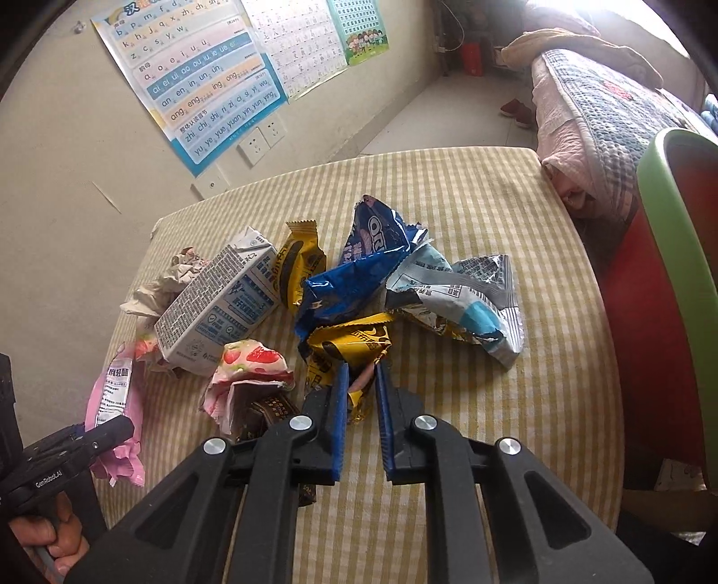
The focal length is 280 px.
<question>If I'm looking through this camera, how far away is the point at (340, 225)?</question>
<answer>~0.236 m</answer>
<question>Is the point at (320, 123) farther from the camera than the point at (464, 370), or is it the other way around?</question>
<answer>The point at (320, 123)</answer>
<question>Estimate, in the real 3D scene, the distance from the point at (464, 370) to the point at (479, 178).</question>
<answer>~0.180 m</answer>
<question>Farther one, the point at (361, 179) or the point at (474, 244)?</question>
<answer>The point at (361, 179)</answer>
